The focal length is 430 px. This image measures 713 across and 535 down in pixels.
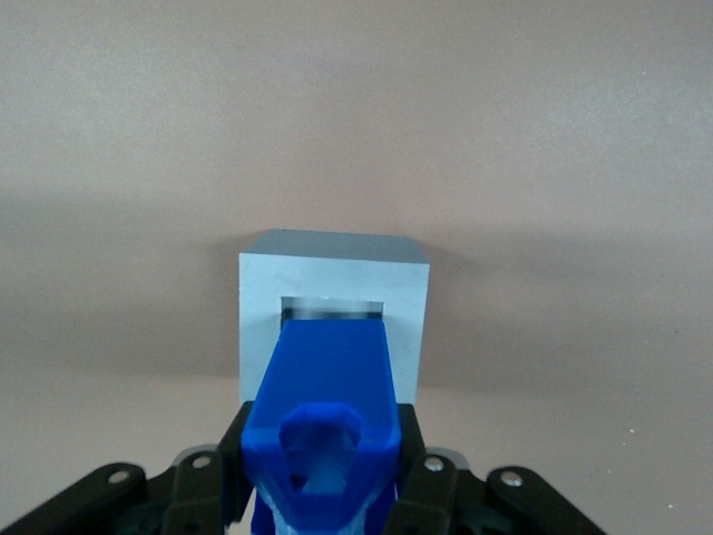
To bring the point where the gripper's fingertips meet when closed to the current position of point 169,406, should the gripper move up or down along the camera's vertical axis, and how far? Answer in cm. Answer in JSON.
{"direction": "down", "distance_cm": 4.5}

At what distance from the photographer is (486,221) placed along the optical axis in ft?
0.91

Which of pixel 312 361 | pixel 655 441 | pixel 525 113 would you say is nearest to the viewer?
pixel 312 361

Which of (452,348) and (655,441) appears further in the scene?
(655,441)

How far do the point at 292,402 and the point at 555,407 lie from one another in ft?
0.83

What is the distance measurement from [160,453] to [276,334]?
0.18 metres

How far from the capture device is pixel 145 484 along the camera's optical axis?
10.4 cm

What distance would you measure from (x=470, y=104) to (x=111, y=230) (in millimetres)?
239

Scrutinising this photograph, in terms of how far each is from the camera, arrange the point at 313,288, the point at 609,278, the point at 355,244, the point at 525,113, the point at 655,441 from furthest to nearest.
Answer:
the point at 655,441
the point at 609,278
the point at 525,113
the point at 355,244
the point at 313,288

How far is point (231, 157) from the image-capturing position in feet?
0.87

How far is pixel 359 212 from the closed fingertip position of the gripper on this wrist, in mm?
149

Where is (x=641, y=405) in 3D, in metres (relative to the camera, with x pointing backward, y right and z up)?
(-0.313, 0.206, -0.101)

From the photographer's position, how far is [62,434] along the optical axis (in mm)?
305

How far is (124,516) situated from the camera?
9.6cm

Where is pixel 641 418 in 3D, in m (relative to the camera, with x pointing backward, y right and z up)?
(-0.315, 0.207, -0.112)

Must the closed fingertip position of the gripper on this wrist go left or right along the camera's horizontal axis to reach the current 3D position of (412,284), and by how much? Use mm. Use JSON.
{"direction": "right", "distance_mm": 34}

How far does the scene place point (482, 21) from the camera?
251 mm

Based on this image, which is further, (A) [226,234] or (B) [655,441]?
(B) [655,441]

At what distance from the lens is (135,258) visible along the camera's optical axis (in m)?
0.28

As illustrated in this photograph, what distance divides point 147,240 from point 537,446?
0.31 meters

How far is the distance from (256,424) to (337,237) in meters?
0.15

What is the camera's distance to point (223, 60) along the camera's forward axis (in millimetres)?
251

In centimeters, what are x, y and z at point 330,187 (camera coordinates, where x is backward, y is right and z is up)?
(-27.0, -2.0, 5.1)

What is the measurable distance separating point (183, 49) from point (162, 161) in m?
0.07

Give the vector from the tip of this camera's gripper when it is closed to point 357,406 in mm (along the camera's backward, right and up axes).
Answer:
(27, 8, 12)

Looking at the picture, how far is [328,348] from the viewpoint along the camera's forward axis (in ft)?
0.54

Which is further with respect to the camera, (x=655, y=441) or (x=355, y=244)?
(x=655, y=441)
